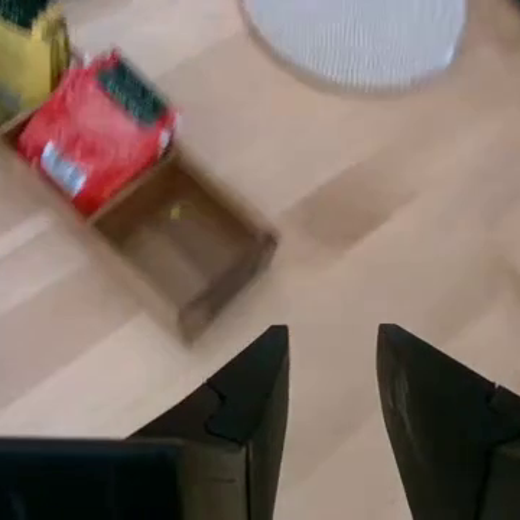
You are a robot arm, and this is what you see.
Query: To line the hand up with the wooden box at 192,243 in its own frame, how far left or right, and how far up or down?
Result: It's 6.5 cm to the left and 3.6 cm down in the gripper's frame.
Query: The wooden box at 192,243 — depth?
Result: Somewhere near 30.4 cm.
